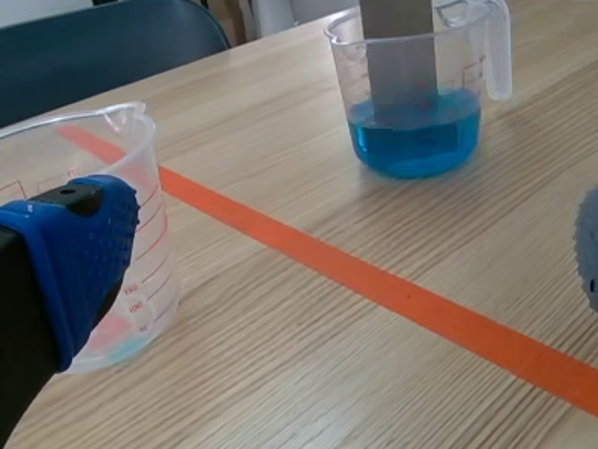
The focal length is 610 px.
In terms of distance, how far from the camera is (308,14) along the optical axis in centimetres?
263.9

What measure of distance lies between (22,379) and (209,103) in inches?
19.00

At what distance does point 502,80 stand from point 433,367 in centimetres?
26.7

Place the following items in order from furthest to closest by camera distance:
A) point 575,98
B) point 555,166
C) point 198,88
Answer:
point 198,88 > point 575,98 > point 555,166

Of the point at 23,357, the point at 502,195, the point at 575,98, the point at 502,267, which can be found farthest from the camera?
the point at 575,98

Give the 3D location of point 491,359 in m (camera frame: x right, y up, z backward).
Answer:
(0.070, -0.049, -0.220)

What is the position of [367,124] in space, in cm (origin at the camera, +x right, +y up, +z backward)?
(3.8, 5.6, -33.9)

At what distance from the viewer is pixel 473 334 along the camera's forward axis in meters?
0.23

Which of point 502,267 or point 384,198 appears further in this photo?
point 384,198

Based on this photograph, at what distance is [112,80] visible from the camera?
687 millimetres

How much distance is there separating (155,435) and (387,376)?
85 millimetres

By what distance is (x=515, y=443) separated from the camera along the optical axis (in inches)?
7.39

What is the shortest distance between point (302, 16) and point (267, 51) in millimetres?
2083

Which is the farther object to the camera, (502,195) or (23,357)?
(502,195)

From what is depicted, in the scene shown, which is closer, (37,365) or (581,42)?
(37,365)

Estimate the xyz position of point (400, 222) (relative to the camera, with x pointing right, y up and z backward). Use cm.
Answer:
(5.3, 0.1, -31.5)

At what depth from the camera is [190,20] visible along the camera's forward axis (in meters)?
0.73

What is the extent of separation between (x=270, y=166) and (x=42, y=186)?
168mm

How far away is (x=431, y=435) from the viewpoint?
19.5cm

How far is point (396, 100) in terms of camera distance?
1.051 feet

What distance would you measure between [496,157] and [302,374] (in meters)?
0.20

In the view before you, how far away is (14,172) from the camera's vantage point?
266 mm

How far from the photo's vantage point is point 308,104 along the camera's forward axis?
50.4 centimetres
